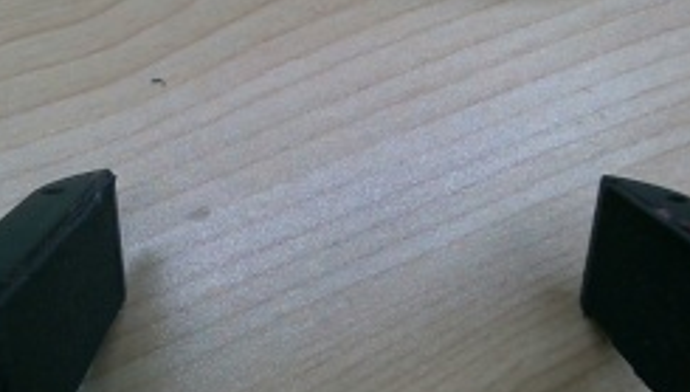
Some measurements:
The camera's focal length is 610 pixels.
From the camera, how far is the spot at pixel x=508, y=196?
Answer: It's about 0.119 m away.
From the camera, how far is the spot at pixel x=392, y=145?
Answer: It's about 0.122 m away.
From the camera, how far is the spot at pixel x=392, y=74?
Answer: It's about 0.129 m away.
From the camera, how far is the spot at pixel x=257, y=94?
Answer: It's about 0.124 m away.
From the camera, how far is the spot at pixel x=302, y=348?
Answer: It's about 0.103 m away.
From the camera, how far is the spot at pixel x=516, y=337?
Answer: It's about 0.107 m away.
